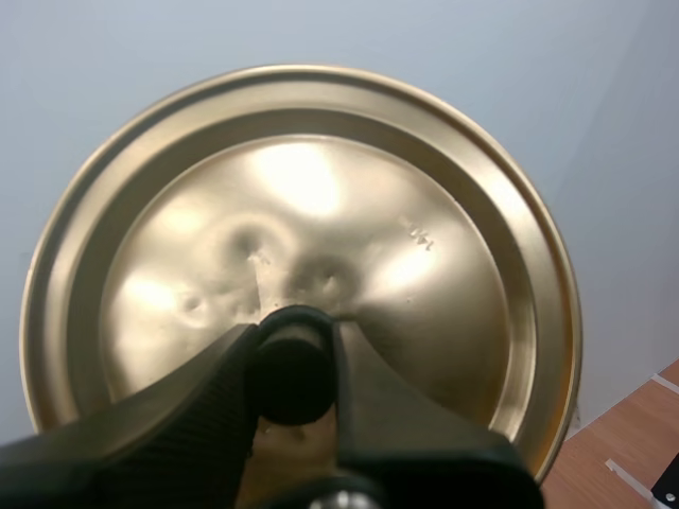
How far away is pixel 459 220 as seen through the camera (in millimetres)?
141

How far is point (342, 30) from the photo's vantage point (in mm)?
386

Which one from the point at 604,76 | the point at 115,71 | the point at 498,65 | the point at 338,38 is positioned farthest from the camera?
the point at 604,76

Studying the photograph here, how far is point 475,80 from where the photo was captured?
17.07 inches

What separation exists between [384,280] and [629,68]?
53.5 cm

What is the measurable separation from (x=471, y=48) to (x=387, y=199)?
364 mm

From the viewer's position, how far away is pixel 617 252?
1.838 feet

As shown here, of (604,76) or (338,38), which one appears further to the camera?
(604,76)

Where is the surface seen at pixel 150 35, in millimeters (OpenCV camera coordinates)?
(-166, -184, 345)

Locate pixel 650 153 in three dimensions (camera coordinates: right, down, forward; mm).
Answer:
(399, -132, 536)

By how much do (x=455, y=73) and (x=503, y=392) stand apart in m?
0.374

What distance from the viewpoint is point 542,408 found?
134mm

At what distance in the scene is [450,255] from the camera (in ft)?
0.466

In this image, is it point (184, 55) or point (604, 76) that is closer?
point (184, 55)

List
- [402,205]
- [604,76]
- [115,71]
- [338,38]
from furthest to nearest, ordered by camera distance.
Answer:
[604,76] → [338,38] → [115,71] → [402,205]

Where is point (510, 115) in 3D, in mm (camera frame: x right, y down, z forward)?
(182, -154, 455)

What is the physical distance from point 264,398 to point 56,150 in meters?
0.344

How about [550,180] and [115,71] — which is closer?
[115,71]

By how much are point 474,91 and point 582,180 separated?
19.2 centimetres

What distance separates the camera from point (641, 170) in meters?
0.538

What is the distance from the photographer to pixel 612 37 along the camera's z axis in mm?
477

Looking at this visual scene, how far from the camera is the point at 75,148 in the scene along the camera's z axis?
1.134ft

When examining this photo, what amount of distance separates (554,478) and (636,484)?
0.327 ft
